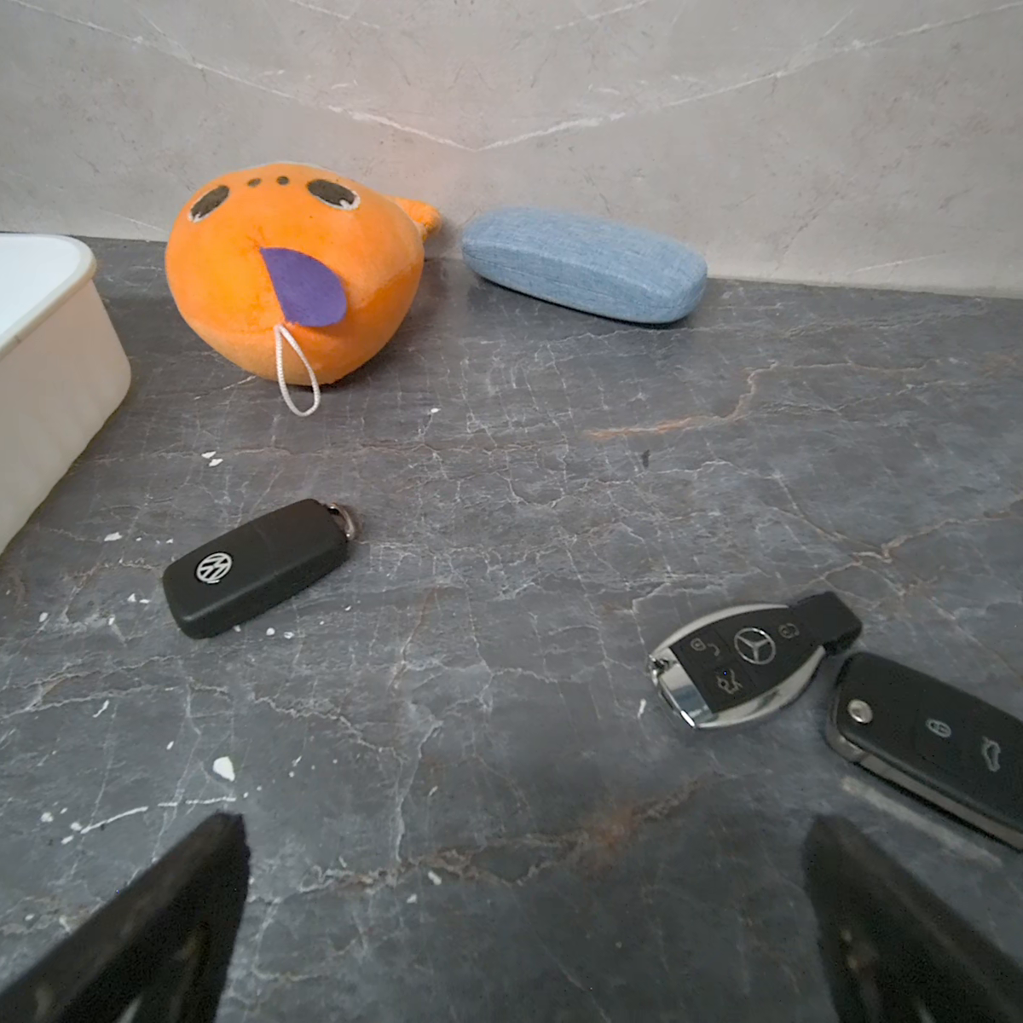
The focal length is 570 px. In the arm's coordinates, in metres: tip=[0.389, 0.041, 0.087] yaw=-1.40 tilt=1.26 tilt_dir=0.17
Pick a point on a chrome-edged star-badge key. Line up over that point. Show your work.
Chrome-edged star-badge key: pixel (747, 664)
Where the gripper would land: (536, 944)
Gap right in the picture ≈ 0.065 m
Gap up in the picture ≈ 0.066 m
Picture right, in the arm's axes = (cos(yaw), sin(yaw)) = (cos(-1.40), sin(-1.40)) = (0.170, -0.985)
Picture up, in the arm's axes = (-sin(yaw), cos(yaw)) = (0.985, 0.170)
Move = gap right × picture right + gap up × picture up = 0.065 × (0.170, -0.985) + 0.066 × (0.985, 0.170) = (0.076, -0.053) m
New position = tip + move = (0.389, 0.041) + (0.076, -0.053) = (0.465, -0.012) m
Distance to move = √(0.076² + (-0.053)²) = 0.093 m
Lined up before the move (within 0.02 m)? 0.093 ≥ 0.02, so no
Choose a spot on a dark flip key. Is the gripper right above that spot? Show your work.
Dark flip key: pixel (960, 753)
Where the gripper would land: (536, 944)
Gap right in the picture ≈ 0.119 m
Gap up in the picture ≈ 0.039 m
Picture right, in the arm's axes = (cos(yaw), sin(yaw)) = (cos(-1.40), sin(-1.40)) = (0.170, -0.985)
Picture up, in the arm's axes = (-sin(yaw), cos(yaw)) = (0.985, 0.170)
Move = gap right × picture right + gap up × picture up = 0.119 × (0.170, -0.985) + 0.039 × (0.985, 0.170) = (0.059, -0.111) m
New position = tip + move = (0.389, 0.041) + (0.059, -0.111) = (0.448, -0.070) m
Distance to move = √(0.059² + (-0.111)²) = 0.126 m
Lined up (within 0.02 m)? 0.126 ≥ 0.02, so no
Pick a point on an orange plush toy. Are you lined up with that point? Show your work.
Orange plush toy: pixel (286, 274)
Where the gripper would land: (536, 944)
Gap right in the picture ≈ -0.104 m
Gap up in the picture ≈ 0.200 m
Picture right, in the arm's axes = (cos(yaw), sin(yaw)) = (cos(-1.40), sin(-1.40)) = (0.170, -0.985)
Picture up, in the arm's axes = (-sin(yaw), cos(yaw)) = (0.985, 0.170)
Move = gap right × picture right + gap up × picture up = -0.104 × (0.170, -0.985) + 0.200 × (0.985, 0.170) = (0.179, 0.136) m
New position = tip + move = (0.389, 0.041) + (0.179, 0.136) = (0.568, 0.177) m
Distance to move = √(0.179² + 0.136²) = 0.225 m
Lined up (within 0.02 m)? 0.225 ≥ 0.02, so no
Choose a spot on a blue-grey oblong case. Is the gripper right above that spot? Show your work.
Blue-grey oblong case: pixel (583, 262)
Where the gripper would land: (536, 944)
Gap right in the picture ≈ 0.025 m
Gap up in the picture ≈ 0.291 m
Picture right, in the arm's axes = (cos(yaw), sin(yaw)) = (cos(-1.40), sin(-1.40)) = (0.170, -0.985)
Picture up, in the arm's axes = (-sin(yaw), cos(yaw)) = (0.985, 0.170)
Move = gap right × picture right + gap up × picture up = 0.025 × (0.170, -0.985) + 0.291 × (0.985, 0.170) = (0.291, 0.025) m
New position = tip + move = (0.389, 0.041) + (0.291, 0.025) = (0.680, 0.066) m
Distance to move = √(0.291² + 0.025²) = 0.292 m
Lined up (within 0.02 m)? 0.292 ≥ 0.02, so no
